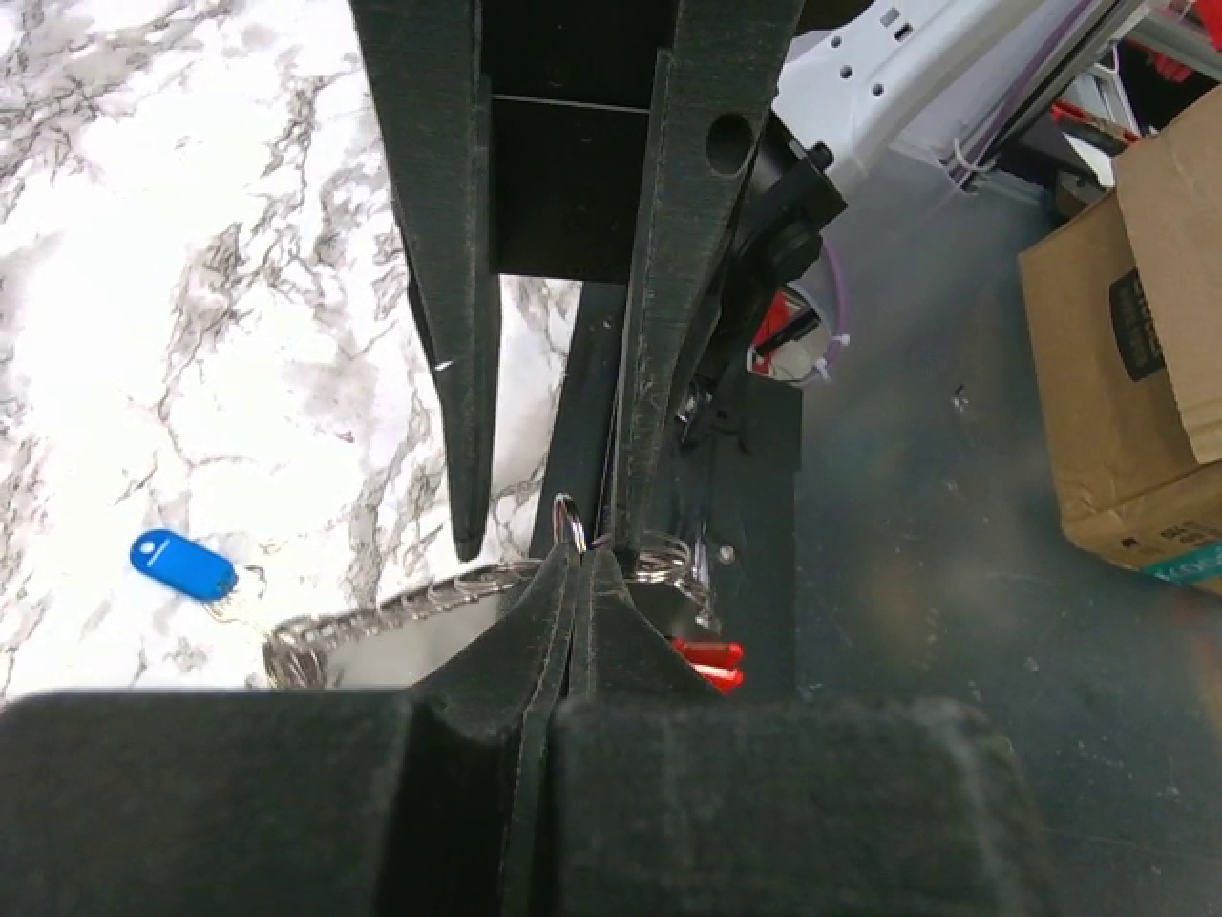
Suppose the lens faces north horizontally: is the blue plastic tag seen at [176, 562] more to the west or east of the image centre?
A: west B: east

A: west

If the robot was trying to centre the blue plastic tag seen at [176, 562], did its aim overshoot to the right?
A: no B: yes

B: yes

